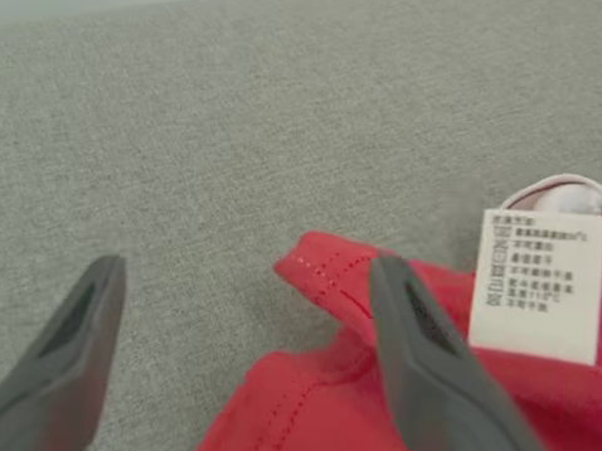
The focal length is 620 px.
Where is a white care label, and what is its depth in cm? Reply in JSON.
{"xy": [539, 261], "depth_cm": 12.7}
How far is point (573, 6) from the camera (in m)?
0.343
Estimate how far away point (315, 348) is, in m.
0.176
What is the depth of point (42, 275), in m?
0.182
